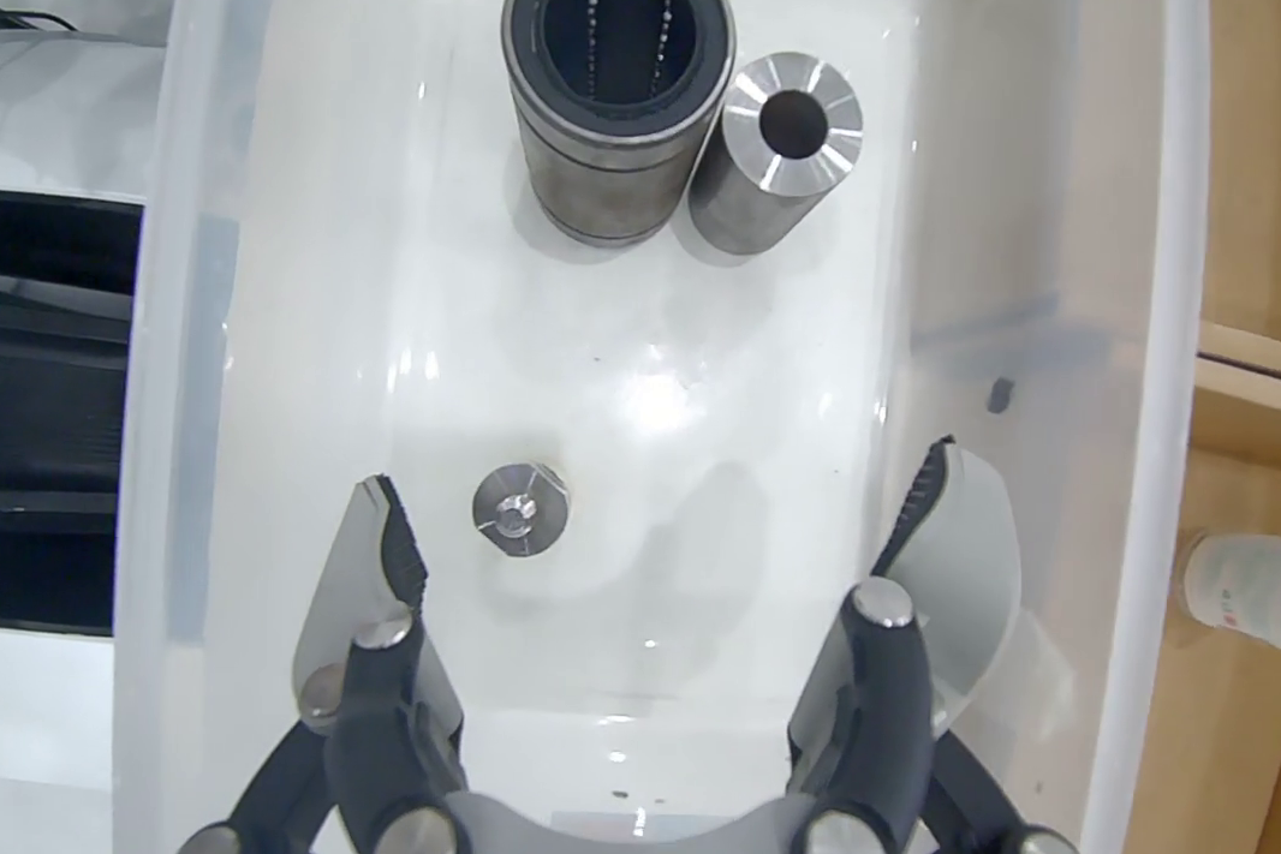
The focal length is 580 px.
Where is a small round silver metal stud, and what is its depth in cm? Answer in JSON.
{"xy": [522, 507], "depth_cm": 14.6}
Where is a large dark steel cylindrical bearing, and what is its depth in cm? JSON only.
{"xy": [617, 138], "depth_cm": 12.4}
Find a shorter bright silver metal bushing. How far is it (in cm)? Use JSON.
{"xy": [776, 157], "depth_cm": 14.6}
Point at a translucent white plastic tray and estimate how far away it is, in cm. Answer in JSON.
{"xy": [1157, 210], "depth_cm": 11.0}
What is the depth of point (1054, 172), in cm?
13.8
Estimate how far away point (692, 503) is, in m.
0.20
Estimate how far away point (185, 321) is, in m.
0.09
